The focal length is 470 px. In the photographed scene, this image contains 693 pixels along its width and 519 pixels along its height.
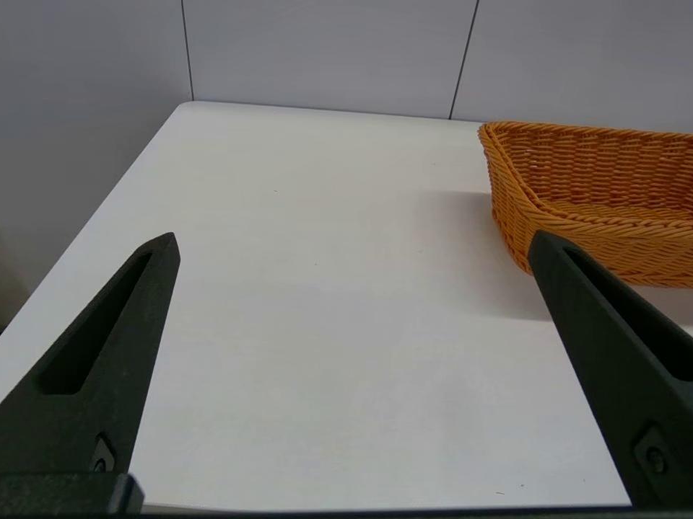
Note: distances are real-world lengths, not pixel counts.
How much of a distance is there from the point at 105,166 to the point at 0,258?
36.6 cm

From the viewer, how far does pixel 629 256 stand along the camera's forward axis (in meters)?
0.409

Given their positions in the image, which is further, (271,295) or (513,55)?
(513,55)

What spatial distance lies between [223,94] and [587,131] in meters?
0.502

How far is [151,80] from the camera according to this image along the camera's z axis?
690mm

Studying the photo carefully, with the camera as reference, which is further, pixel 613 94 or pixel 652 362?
pixel 613 94

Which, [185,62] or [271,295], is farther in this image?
[185,62]

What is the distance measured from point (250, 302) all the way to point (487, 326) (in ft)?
0.656

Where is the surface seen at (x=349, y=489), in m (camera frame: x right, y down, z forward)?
(0.002, 0.137, 0.274)

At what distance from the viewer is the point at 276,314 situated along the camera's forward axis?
1.243 feet

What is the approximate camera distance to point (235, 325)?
36.4cm

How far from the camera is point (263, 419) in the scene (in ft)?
0.997

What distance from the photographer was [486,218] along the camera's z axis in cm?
52.6

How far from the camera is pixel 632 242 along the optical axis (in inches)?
15.46

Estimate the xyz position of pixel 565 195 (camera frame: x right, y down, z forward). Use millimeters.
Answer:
(254, -74, 550)

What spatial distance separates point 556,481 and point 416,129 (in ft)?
1.727

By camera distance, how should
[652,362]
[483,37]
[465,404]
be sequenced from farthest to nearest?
[483,37], [465,404], [652,362]

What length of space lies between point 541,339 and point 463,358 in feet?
0.247

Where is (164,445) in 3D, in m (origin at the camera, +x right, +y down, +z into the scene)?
(-0.113, 0.116, 0.282)

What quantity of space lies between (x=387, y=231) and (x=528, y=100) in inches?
15.79

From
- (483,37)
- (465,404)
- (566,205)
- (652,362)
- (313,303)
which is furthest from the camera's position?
(483,37)

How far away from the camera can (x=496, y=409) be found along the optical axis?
0.330m

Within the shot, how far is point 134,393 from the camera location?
8.8 centimetres
